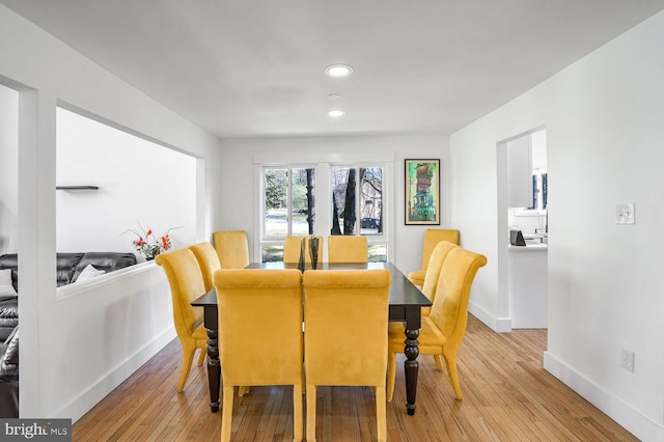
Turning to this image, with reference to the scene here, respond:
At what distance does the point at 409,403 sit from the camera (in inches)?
88.4

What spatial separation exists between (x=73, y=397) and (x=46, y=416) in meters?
0.22

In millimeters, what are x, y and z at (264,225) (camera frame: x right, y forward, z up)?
(-1002, 5309, -69)

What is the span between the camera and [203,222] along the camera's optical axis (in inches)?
178

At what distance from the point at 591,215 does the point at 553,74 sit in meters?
1.14

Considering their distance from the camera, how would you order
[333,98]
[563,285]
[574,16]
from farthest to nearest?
[333,98]
[563,285]
[574,16]

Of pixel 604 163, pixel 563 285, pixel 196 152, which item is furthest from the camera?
pixel 196 152

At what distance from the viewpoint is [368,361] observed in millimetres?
1919

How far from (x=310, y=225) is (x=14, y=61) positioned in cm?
378

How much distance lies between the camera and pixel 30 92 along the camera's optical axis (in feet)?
6.31

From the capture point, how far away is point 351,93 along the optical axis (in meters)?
3.15

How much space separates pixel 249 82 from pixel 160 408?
7.95ft

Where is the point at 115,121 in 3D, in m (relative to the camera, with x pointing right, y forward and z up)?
(-1.58, 2.62, 0.72)

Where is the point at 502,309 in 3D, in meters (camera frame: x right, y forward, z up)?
(1.80, 3.79, -0.93)

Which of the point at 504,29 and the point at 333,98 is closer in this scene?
the point at 504,29

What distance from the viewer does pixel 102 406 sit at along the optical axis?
241 centimetres

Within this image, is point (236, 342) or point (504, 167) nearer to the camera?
point (236, 342)

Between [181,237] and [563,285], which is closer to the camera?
[563,285]

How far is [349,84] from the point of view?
2.90m

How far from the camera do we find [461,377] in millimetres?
2770

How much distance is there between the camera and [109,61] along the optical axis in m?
2.39

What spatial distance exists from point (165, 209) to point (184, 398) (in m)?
2.70

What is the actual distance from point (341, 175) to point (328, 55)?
292cm
